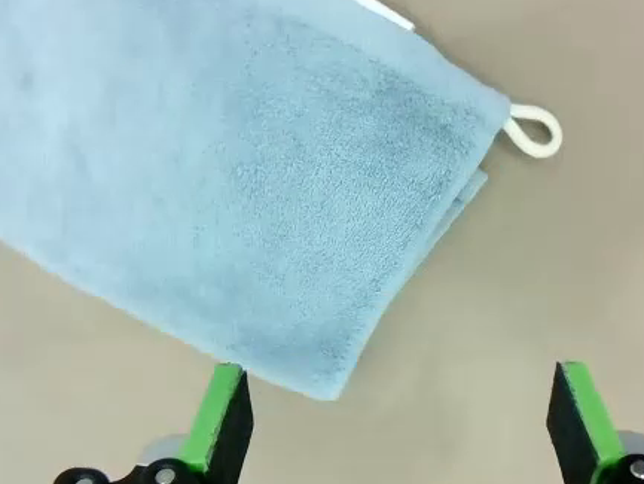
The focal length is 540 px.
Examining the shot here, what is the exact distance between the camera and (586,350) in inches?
10.93

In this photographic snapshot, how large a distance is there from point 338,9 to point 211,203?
108 millimetres

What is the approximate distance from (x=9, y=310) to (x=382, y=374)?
9.12 inches

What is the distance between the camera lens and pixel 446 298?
0.27m

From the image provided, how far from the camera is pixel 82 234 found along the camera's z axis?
272mm

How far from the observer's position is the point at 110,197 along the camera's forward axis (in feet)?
0.86

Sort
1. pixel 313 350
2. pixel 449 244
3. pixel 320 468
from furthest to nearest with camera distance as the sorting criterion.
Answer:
pixel 320 468 → pixel 313 350 → pixel 449 244

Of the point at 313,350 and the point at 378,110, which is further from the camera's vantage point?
the point at 313,350

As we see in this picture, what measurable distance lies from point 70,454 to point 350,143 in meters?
0.30

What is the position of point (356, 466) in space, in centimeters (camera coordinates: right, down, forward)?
(1.9, 14.3, 32.4)

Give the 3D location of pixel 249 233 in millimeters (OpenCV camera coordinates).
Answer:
(-36, -4, 263)

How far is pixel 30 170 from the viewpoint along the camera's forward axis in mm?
260

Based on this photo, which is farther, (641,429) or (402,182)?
(641,429)

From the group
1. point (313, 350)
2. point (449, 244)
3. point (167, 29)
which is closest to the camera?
point (167, 29)

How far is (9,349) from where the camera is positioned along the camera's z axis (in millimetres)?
312

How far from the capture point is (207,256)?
0.27 m

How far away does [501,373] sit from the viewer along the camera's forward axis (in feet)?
0.94

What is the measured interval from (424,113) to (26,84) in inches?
7.86

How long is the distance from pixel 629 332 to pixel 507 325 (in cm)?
7.7

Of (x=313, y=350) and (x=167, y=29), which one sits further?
(x=313, y=350)

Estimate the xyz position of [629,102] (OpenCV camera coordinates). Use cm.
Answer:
(14.4, -6.7, 22.0)

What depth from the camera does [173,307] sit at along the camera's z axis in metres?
0.28
